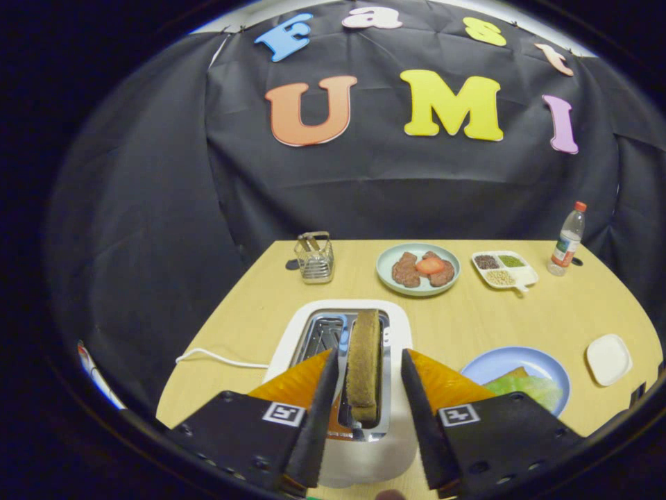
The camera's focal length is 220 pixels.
A string stretched from pixel (467, 386) to the blue plate @ (517, 360) would measure 28.7cm.
Of the bottle @ (567, 239) and the blue plate @ (517, 360), the one farther from the camera is the bottle.
Measured in 3D, the distance from pixel (365, 222) to the bottle @ (567, 239) is 65.2cm.
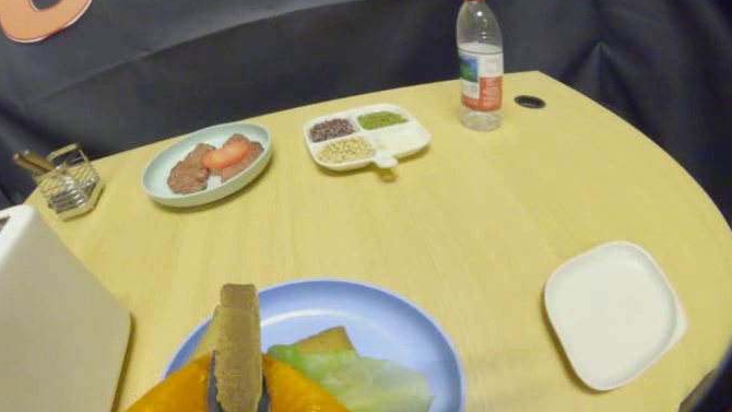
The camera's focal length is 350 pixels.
A string stretched from pixel (241, 348) to the blue plate @ (356, 316) would measure 15.1cm.
Of the blue plate @ (356, 316) and the white toaster @ (1, 338), the one farther from the camera is the blue plate.
Measured in 3D, the distance from the white toaster @ (1, 338) to pixel (186, 263) is 22.7cm.
